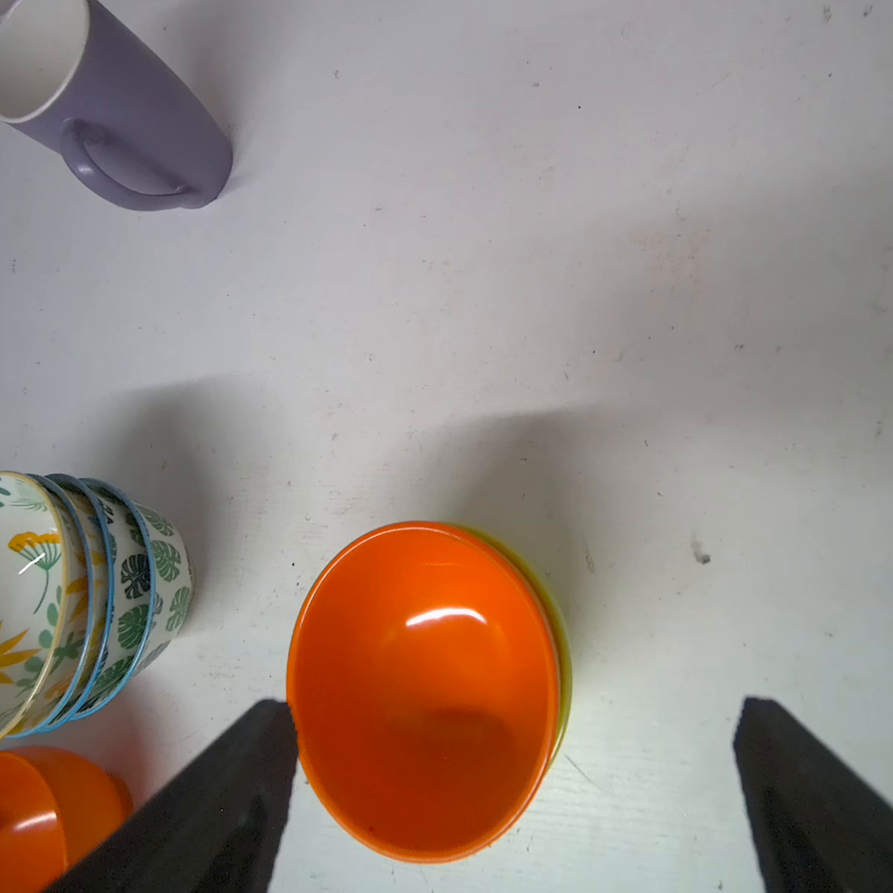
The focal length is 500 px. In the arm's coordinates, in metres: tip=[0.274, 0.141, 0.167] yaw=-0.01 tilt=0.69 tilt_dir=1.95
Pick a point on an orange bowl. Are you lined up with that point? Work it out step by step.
Orange bowl: pixel (420, 680)
Where the gripper would land if lowered vertically: (611, 610)
Gap right in the picture ≈ -0.086 m
Gap up in the picture ≈ -0.030 m
Picture right, in the arm's axes = (cos(yaw), sin(yaw)) = (cos(-0.01), sin(-0.01)) = (1.000, -0.010)
Picture up, in the arm's axes = (-sin(yaw), cos(yaw)) = (0.010, 1.000)
Move = gap right × picture right + gap up × picture up = -0.086 × (1.000, -0.010) + (-0.030) × (0.010, 1.000) = (-0.086, -0.029) m
New position = tip + move = (0.274, 0.141) + (-0.086, -0.029) = (0.188, 0.112) m
Length of the move = √((-0.086)² + (-0.029)²) = 0.091 m
Lined up (within 0.02 m)? 0.091 ≥ 0.02, so no
